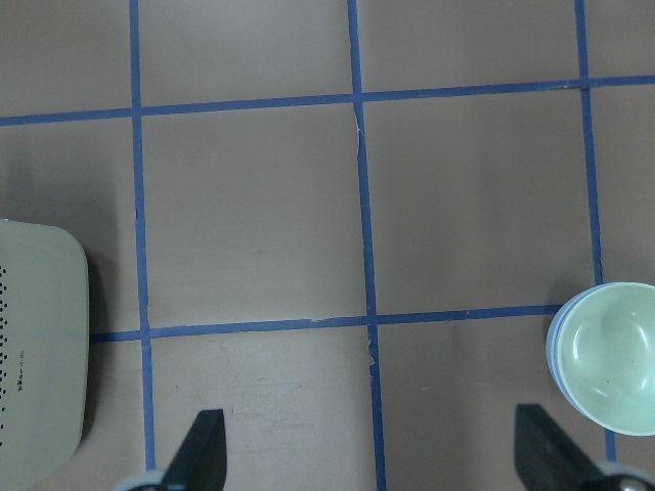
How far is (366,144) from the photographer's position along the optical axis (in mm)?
509

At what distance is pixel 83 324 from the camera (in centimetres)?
47.7

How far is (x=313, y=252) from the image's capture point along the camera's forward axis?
50.5 centimetres

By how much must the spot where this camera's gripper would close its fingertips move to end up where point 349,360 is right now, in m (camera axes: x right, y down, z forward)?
(0.008, 0.061, 0.338)

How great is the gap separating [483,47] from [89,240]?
0.472 meters

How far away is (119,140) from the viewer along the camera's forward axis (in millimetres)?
513

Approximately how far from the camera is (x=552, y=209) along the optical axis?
504mm

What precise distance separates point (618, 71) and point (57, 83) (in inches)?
23.94

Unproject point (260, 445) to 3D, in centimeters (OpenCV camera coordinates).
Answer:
(-7.3, 20.7, 49.6)

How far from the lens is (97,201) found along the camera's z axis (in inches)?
20.09

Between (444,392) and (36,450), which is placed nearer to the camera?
(36,450)

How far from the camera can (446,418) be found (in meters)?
0.496

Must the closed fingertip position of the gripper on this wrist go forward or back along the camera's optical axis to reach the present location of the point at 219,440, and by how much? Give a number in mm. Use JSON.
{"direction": "back", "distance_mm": 21}

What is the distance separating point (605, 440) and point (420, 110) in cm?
40.0

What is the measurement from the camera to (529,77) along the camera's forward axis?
1.673 ft

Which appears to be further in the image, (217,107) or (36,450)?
(217,107)

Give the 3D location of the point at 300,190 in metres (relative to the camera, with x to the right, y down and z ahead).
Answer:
(-0.032, -0.061, 0.508)

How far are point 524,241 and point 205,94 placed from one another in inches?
14.83

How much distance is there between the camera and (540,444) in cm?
12.7

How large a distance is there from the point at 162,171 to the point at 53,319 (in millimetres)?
182

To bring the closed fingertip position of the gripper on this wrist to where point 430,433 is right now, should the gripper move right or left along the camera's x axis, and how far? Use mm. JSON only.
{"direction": "right", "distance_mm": 92}

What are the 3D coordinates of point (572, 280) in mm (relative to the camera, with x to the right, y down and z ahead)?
(257, 35, 502)

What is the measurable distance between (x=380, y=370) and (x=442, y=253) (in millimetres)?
140

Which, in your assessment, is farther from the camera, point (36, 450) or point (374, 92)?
point (374, 92)

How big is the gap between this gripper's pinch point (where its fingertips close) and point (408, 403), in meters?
0.359
